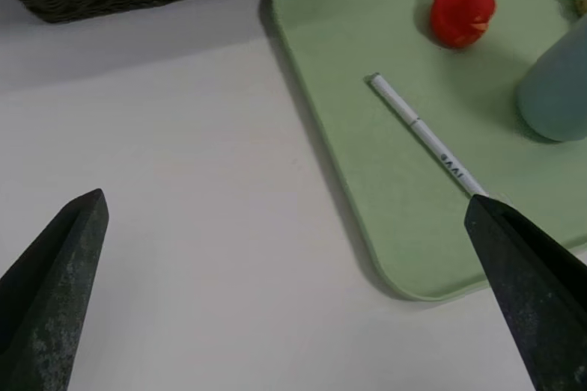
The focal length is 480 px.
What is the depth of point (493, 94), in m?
0.368
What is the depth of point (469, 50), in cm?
37.8
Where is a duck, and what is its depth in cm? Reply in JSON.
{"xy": [463, 6], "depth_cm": 34.8}
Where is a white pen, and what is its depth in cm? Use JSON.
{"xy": [454, 167], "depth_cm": 33.9}
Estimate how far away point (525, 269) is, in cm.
9.7
